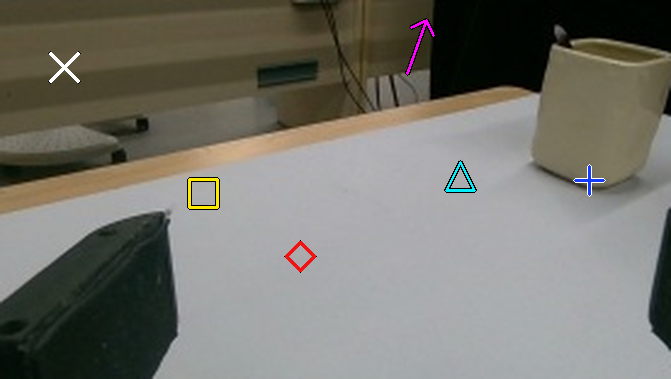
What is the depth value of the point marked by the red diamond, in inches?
It's roughly 13.5 inches from the lens.
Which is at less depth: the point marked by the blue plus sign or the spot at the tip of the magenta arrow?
The point marked by the blue plus sign, by the look of it.
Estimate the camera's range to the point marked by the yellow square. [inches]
The camera is 16.5 inches from the point marked by the yellow square.
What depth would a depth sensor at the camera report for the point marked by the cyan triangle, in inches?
17.9 inches from the camera.
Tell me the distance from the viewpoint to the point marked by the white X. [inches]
Estimated at 52.0 inches.
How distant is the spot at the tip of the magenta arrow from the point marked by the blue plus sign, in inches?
Roughly 59.7 inches in a straight line.
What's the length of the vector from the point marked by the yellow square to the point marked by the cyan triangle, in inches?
Roughly 8.5 inches.
